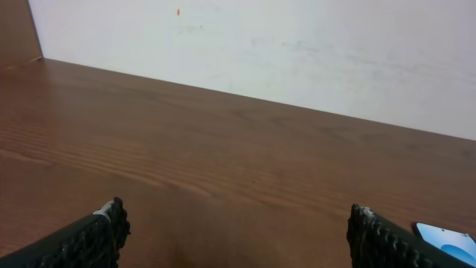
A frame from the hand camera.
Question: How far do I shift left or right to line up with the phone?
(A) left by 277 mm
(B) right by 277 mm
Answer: B

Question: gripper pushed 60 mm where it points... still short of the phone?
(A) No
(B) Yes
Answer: B

